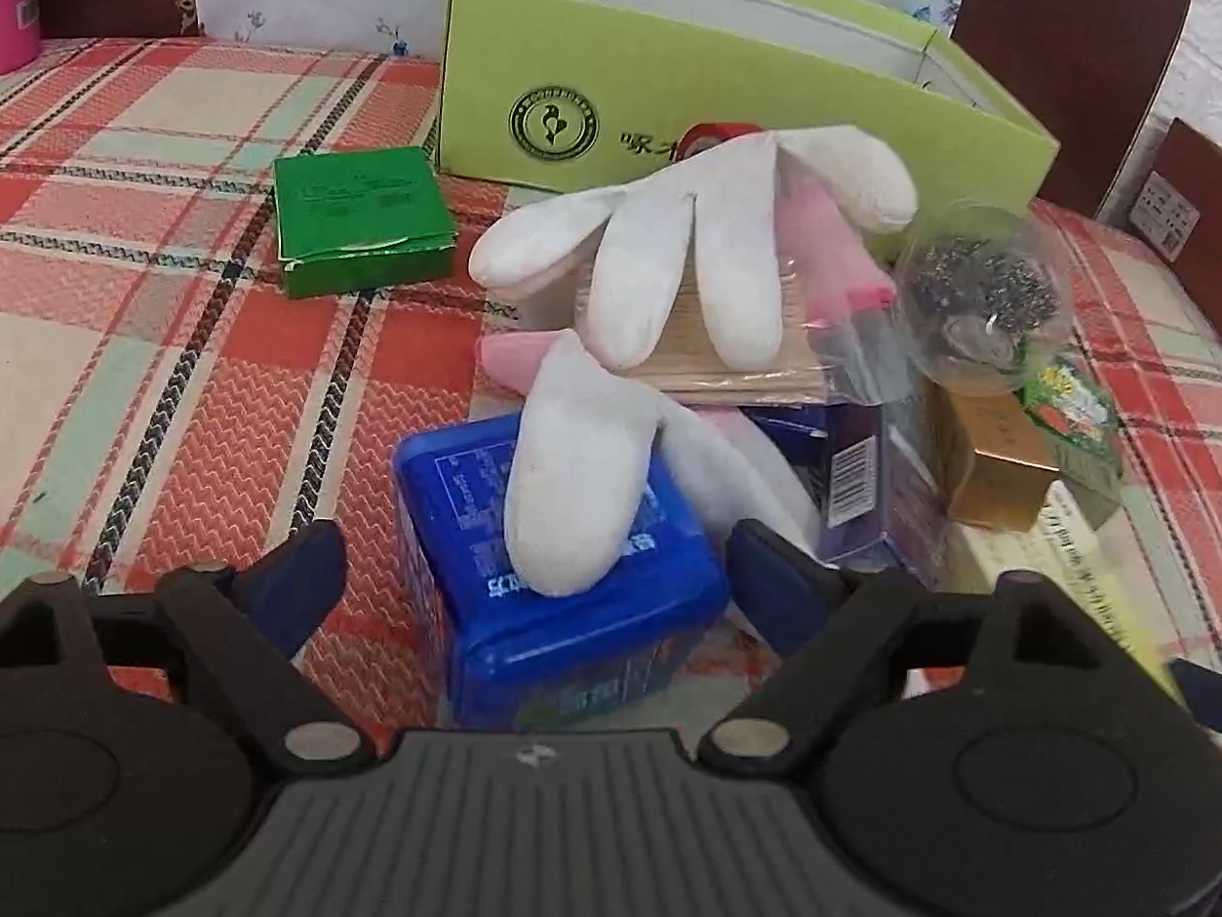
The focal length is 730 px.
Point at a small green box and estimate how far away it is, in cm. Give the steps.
Location: (360, 220)
Endpoints: (275, 228), (451, 211)
Span in pixels = sqrt((451 - 275)^2 + (228 - 211)^2) = 177 px
Physical span: about 6.3 cm
Depth = focal length * physical span / span in pixels = 730 * 6.3 / 177 = 26.0 cm
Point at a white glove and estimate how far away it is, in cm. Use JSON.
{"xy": [584, 474], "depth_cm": 12.6}
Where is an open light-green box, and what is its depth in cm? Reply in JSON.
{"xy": [701, 64], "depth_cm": 25.9}
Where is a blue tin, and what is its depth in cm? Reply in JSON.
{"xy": [574, 601], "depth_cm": 12.4}
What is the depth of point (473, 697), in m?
0.121
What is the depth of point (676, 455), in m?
0.153
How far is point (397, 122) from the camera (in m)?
0.336
